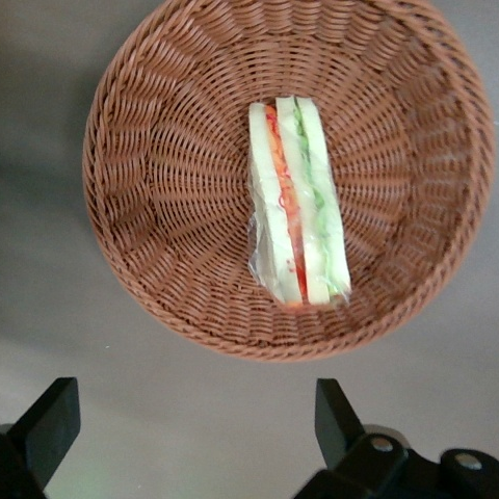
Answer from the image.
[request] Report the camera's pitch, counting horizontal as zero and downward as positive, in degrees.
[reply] about 68 deg
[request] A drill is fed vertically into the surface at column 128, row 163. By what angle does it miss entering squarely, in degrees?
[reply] about 60 deg
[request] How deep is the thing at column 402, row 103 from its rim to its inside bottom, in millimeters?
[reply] about 44 millimeters
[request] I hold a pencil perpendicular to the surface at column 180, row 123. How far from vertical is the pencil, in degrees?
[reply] about 5 deg
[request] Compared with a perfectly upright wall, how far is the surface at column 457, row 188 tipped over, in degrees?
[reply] about 25 deg
